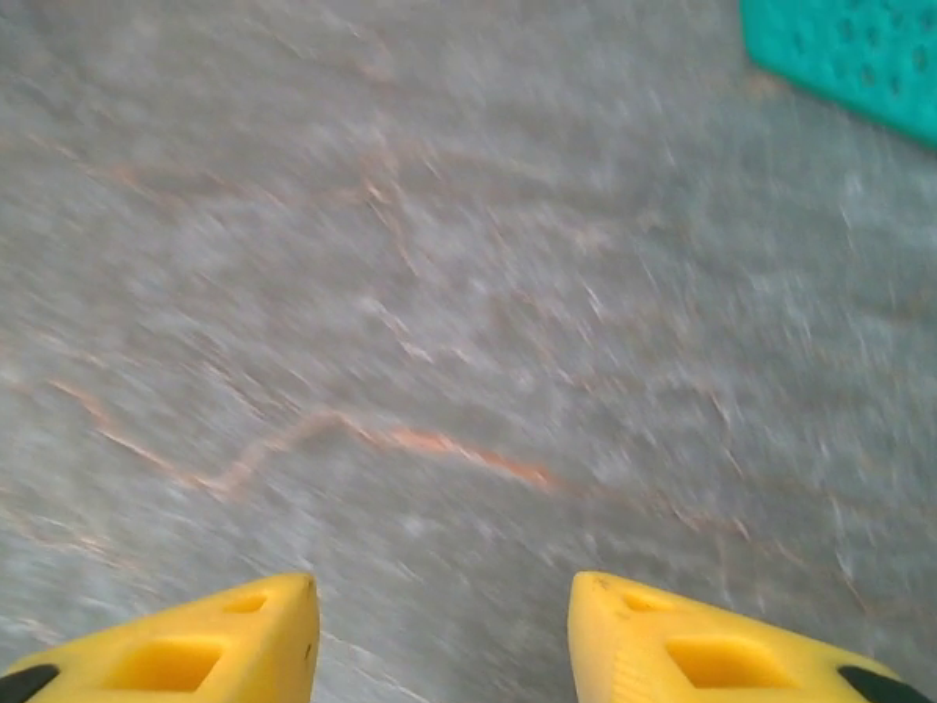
- how much do we shift the wrist sideways to center the fingers on the teal basket located at (862, 54)
[meters]
- 0.124 m to the right
- What forward advance puts the fingertips level with the teal basket located at (862, 54)? [meters]
- roughly 0.134 m
- wrist camera vertical offset from the tool axis to the teal basket located at (862, 54)
[meters]
- 0.078 m up
